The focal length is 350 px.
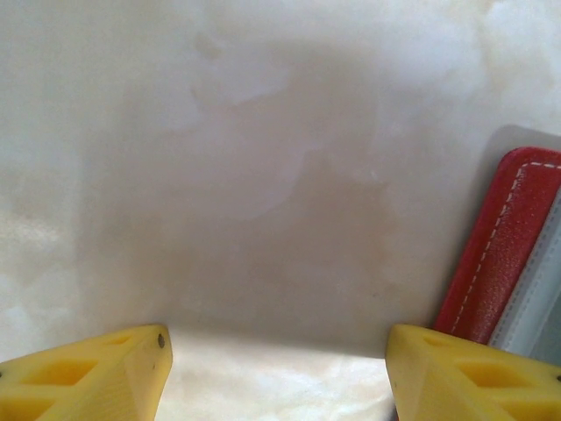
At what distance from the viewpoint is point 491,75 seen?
2.82 inches

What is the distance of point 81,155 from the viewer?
0.248 feet

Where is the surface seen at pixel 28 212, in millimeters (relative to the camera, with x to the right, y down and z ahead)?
(-57, 0, 80)

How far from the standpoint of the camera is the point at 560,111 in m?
0.074

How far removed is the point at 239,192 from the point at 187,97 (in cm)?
2.3

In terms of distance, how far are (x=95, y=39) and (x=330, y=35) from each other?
0.153ft

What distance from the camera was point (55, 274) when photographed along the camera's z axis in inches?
3.35

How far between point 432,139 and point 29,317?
0.358 feet

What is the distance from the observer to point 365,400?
0.101 meters

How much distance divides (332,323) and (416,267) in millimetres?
26

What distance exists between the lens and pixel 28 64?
69 mm

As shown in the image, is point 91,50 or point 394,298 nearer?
point 91,50

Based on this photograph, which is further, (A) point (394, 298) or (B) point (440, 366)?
(A) point (394, 298)

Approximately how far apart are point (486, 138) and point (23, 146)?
10.2 centimetres

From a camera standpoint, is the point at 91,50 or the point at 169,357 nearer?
the point at 91,50

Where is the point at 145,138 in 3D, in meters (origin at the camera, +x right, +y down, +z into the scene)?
(-0.028, -0.016, 0.075)

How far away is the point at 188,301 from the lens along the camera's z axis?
0.088 m

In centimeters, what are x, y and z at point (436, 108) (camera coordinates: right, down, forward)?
(3.5, -2.3, 7.4)

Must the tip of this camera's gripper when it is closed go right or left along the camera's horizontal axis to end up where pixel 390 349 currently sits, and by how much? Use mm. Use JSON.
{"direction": "right", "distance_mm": 30}

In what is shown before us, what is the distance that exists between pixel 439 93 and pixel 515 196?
28mm

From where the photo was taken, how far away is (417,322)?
0.301 ft

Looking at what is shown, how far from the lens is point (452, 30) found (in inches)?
2.70

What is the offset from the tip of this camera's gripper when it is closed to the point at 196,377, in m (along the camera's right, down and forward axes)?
(-0.023, 0.012, 0.003)

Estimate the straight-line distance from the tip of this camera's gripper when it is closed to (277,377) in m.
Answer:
0.013

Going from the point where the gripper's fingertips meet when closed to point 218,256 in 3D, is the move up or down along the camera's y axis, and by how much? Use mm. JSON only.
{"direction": "up", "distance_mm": 24}
